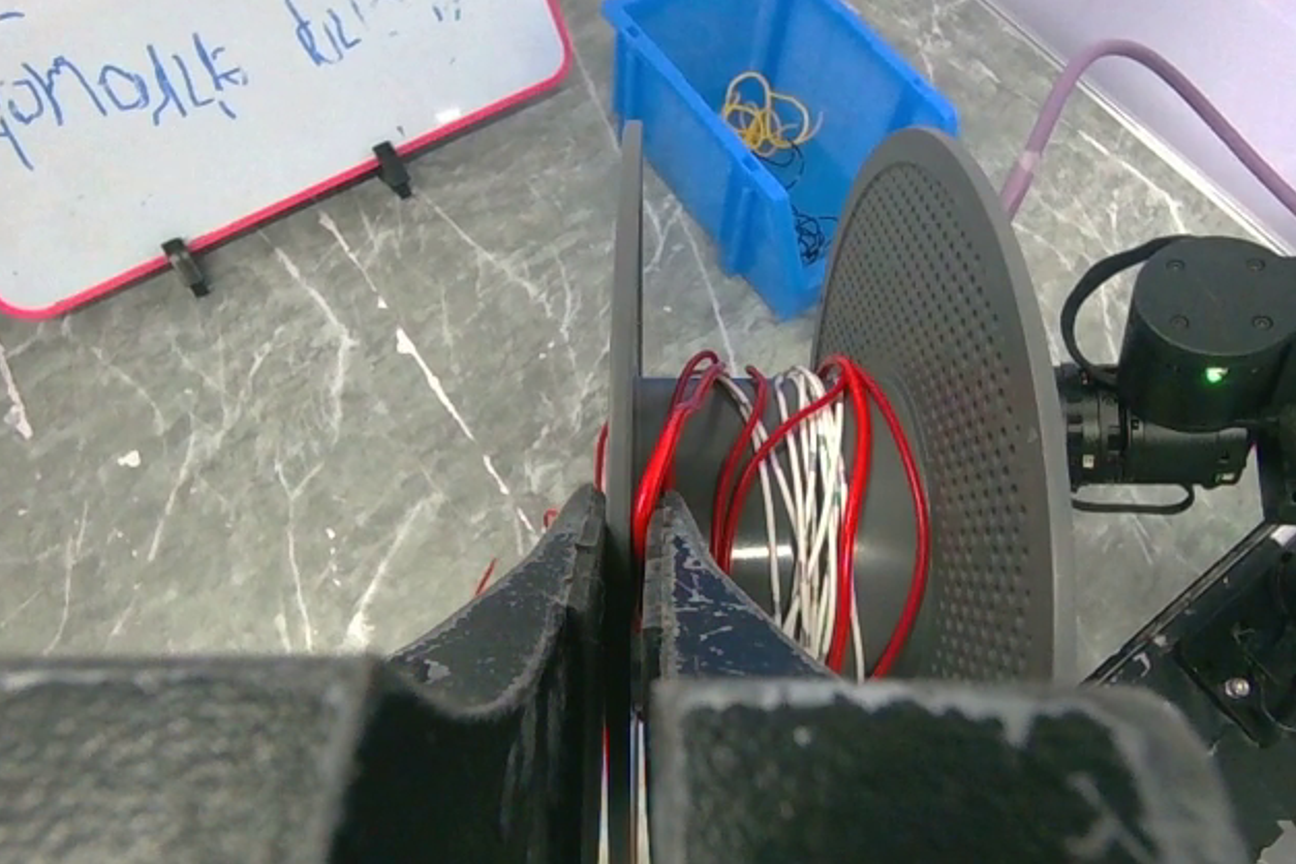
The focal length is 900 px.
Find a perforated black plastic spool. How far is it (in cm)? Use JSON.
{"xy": [929, 300], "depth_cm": 17.7}
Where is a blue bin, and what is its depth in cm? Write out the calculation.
Location: (732, 19)
Edges: (672, 192), (846, 7)
Span in pixels = √((846 - 672)² + (192 - 7)²) = 254 px
True span ≈ 17.7 cm
Distance from the camera = focal length · true span / span in pixels = 900 · 17.7 / 254 = 62.7 cm
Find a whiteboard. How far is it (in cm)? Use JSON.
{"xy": [112, 71], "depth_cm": 53.8}
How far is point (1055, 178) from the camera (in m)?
0.716
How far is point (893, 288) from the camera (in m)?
0.192
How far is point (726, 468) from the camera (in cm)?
18.4
